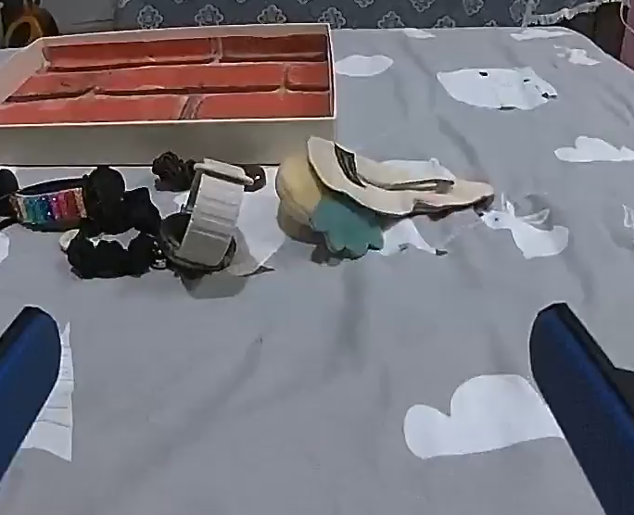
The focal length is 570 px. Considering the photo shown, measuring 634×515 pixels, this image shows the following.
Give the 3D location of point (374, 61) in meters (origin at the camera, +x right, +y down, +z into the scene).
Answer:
(0.058, -0.191, 0.539)

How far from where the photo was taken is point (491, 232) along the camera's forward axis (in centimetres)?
32.0

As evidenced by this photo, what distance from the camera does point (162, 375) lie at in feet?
0.791

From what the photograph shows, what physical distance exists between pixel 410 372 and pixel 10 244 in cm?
24.3

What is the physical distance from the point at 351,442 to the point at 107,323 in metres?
0.131

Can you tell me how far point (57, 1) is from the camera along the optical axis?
3.129 metres

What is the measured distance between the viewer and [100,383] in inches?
9.27

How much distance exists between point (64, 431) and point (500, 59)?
0.517 meters

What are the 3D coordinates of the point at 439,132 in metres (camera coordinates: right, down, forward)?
(0.092, -0.091, 0.415)

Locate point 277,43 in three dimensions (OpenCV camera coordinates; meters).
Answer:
(-0.040, -0.220, 0.564)

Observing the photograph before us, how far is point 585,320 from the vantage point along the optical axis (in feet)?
0.843

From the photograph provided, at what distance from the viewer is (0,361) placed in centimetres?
8.7

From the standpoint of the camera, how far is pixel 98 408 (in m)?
0.223

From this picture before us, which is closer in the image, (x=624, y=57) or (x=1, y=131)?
(x=1, y=131)

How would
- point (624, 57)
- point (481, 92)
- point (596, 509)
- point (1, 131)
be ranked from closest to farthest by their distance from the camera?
point (596, 509)
point (1, 131)
point (481, 92)
point (624, 57)

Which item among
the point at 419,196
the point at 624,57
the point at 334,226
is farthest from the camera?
the point at 624,57

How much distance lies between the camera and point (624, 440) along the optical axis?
74 mm

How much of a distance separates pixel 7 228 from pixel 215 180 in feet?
0.550

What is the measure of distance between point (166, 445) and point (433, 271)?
0.159 metres

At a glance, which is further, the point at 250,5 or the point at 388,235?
the point at 250,5

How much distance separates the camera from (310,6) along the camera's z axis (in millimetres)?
1522

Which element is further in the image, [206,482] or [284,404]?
[284,404]

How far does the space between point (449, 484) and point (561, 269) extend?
145 mm
